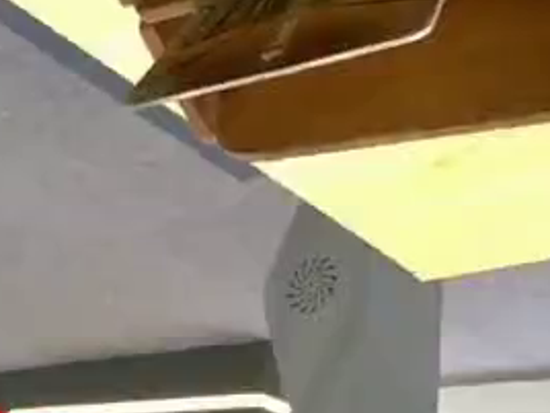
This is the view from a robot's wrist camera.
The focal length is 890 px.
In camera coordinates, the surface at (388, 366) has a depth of 1.23 m.
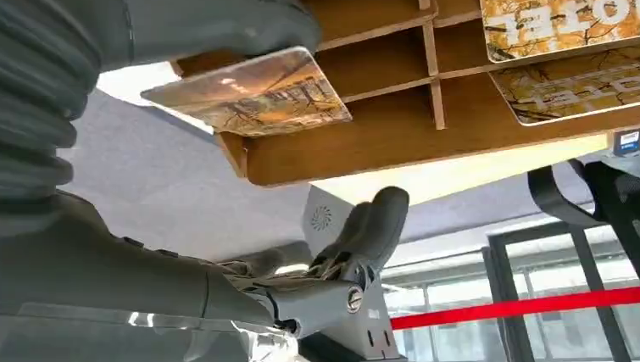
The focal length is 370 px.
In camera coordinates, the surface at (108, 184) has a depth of 2.12 m.
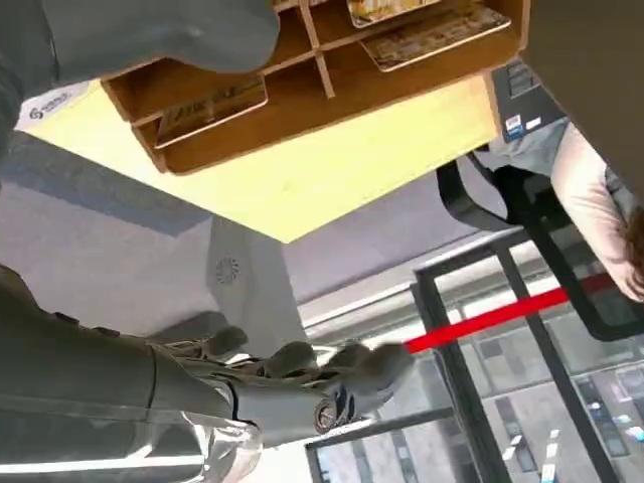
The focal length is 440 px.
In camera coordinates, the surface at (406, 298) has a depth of 3.68 m.
